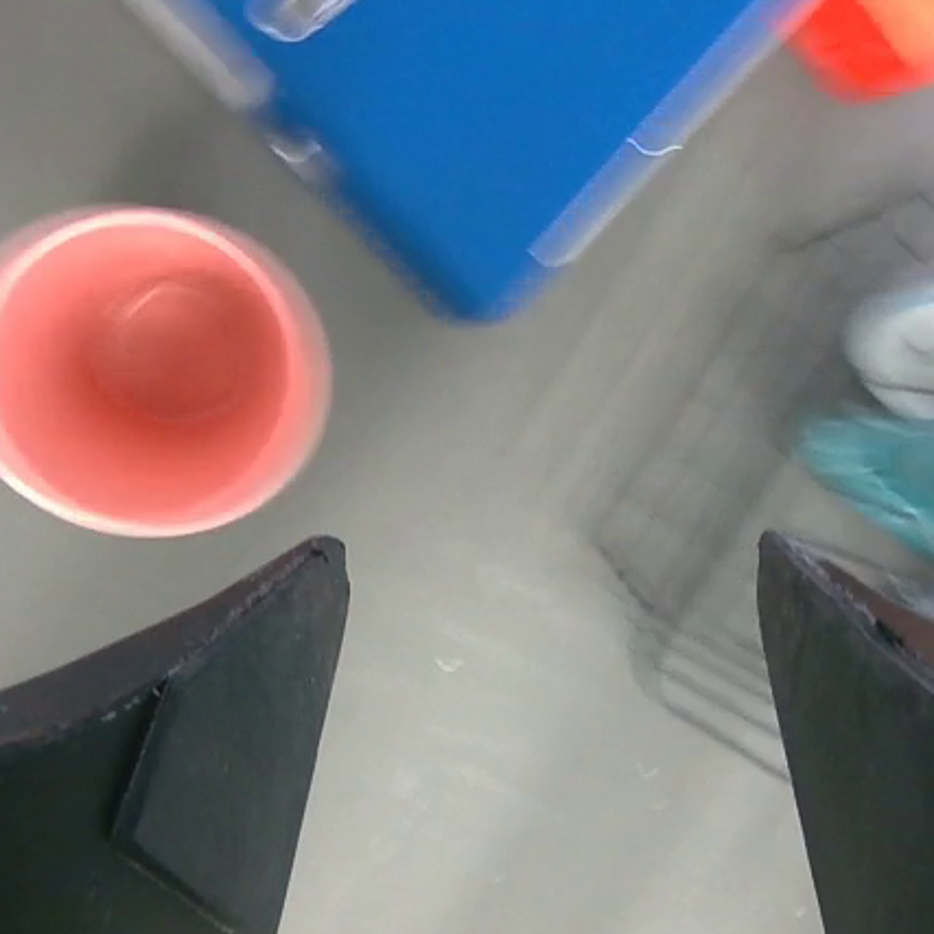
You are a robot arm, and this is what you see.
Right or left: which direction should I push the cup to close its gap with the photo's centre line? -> Right
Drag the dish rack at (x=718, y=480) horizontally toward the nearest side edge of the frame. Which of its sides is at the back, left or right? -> Left
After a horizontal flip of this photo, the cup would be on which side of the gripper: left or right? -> Right
